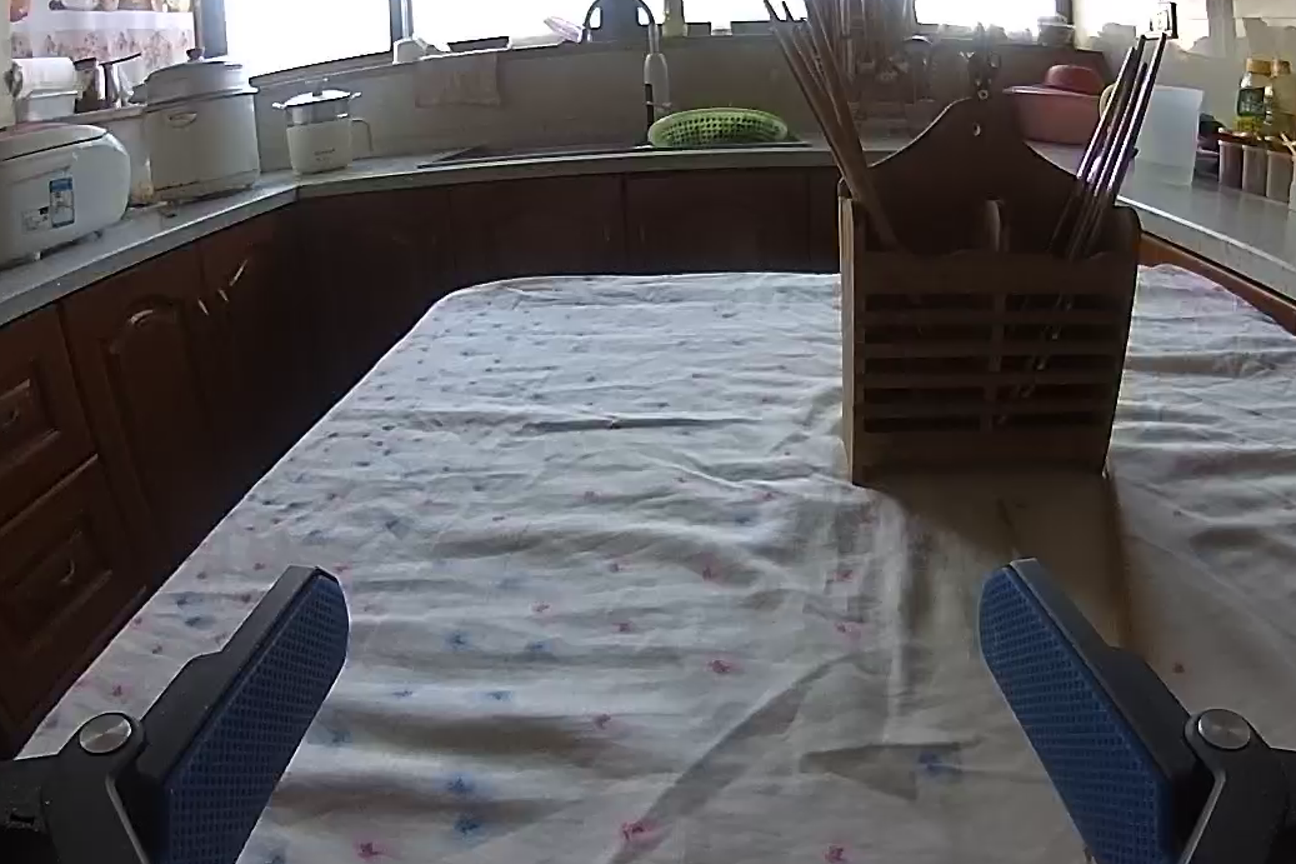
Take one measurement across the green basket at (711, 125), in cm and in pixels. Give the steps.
Actual span ≈ 28.5 cm
Edges: (648, 130), (784, 123)
Span in the image = √((784 - 648)² + (130 - 123)²) = 136 px
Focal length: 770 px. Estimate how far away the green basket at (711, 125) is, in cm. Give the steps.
Distance = focal length × actual span / span in the image = 770 × 28.5 / 136 = 161.4 cm
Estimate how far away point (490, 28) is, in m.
2.064
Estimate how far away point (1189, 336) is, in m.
0.530
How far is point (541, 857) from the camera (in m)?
0.181
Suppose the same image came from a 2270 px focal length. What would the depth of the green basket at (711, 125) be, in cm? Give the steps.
Distance = focal length × actual span / span in the image = 2270 × 28.5 / 136 = 475.7 cm
